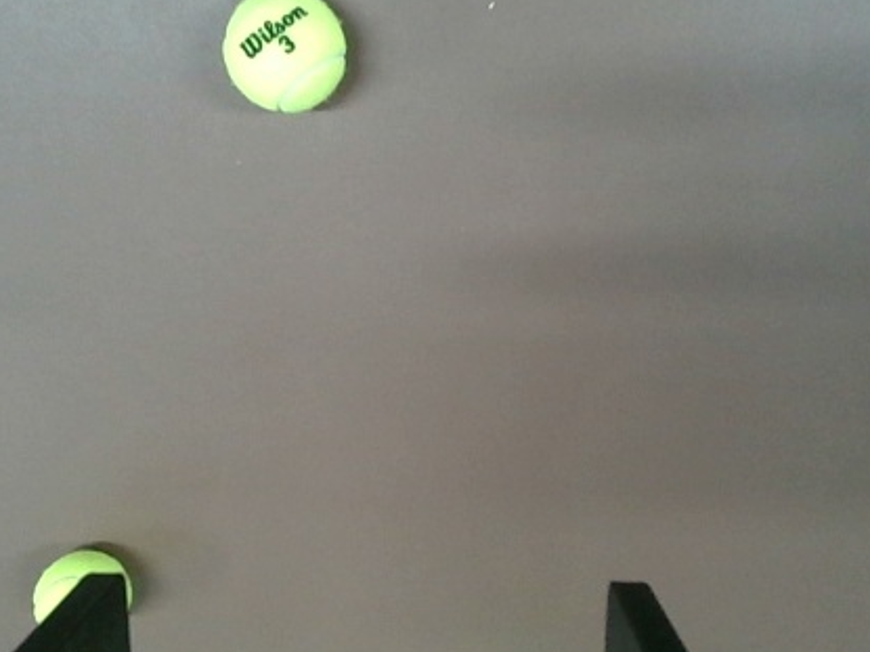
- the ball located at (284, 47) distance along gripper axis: 28.9 centimeters
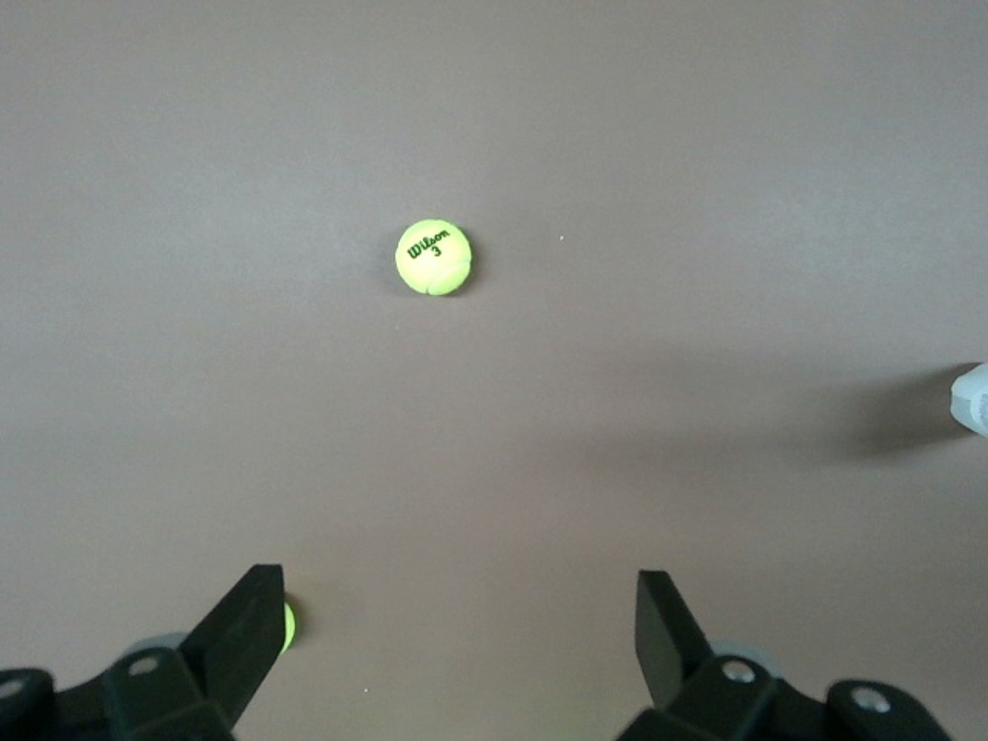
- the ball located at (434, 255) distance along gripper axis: 37.4 centimeters
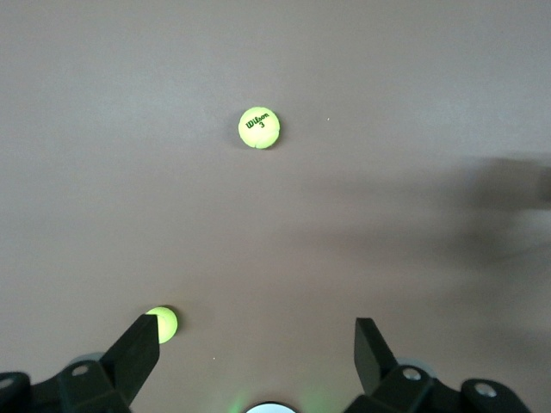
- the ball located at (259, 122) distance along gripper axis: 38.9 centimeters
